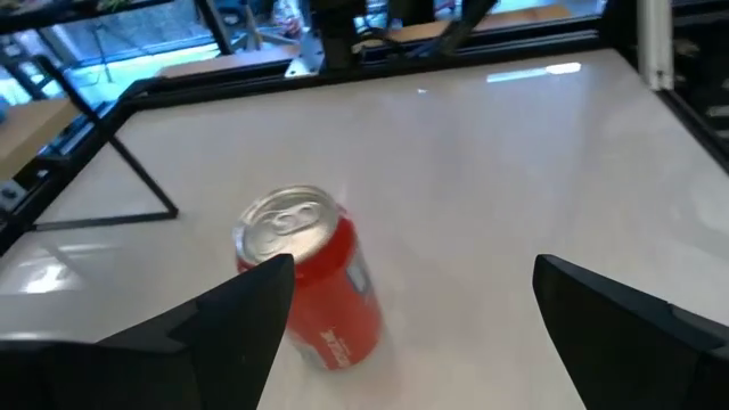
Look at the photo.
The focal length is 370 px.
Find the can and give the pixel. (x=309, y=276)
